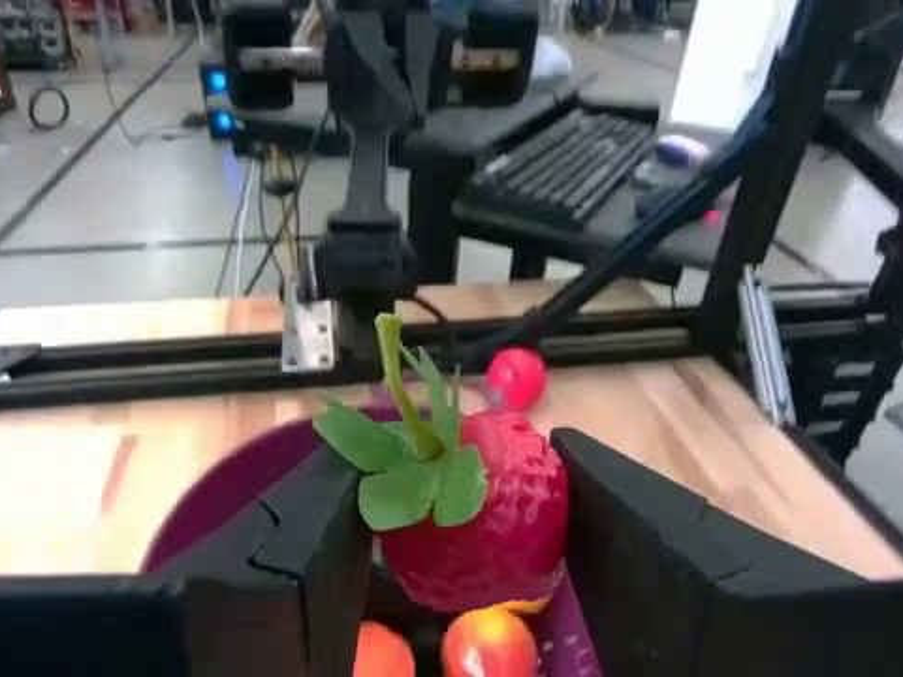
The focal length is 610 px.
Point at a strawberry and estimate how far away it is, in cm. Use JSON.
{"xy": [463, 495], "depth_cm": 8.7}
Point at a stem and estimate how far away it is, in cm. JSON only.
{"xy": [429, 440], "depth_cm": 9.2}
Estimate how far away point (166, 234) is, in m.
2.936
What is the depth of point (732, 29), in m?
3.740
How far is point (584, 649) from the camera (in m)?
0.198
